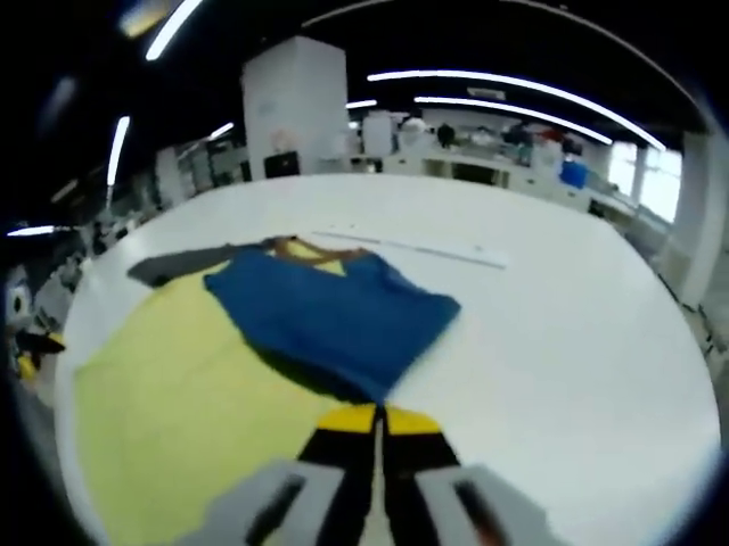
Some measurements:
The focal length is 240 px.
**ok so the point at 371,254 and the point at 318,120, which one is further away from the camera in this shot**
point at 318,120

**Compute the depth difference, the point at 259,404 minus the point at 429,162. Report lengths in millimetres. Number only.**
-1928

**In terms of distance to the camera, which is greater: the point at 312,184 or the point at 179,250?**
point at 312,184

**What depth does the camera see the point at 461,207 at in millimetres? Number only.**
483

